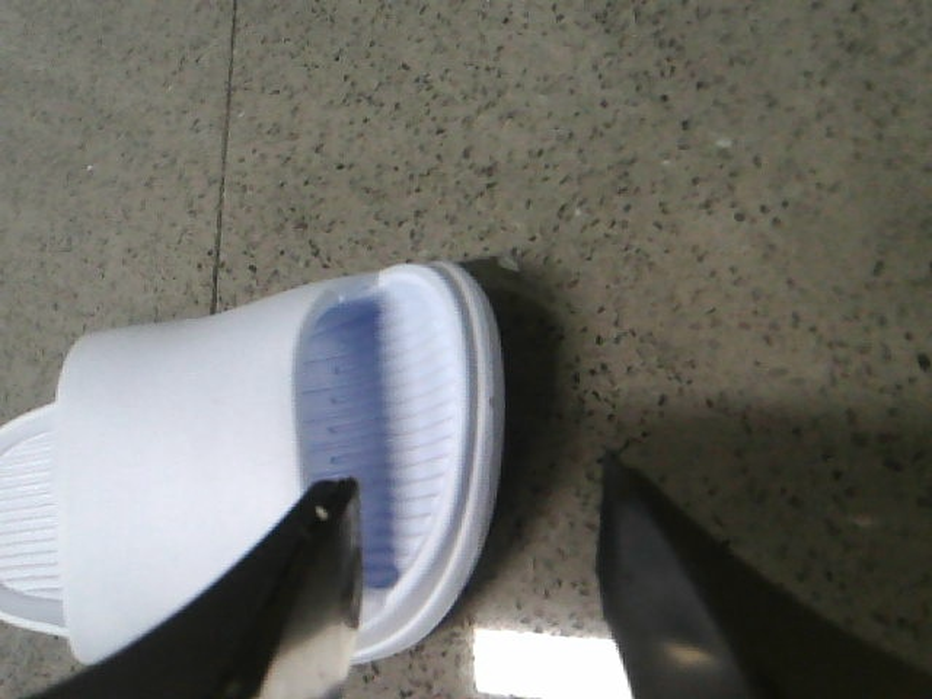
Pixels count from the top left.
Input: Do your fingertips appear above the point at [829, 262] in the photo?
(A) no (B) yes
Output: (A)
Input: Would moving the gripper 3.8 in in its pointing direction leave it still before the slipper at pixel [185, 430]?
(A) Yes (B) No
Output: (B)
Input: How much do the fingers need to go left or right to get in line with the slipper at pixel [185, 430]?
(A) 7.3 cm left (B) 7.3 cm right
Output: (A)
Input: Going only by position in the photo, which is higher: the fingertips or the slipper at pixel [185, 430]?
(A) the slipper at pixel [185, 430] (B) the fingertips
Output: (A)
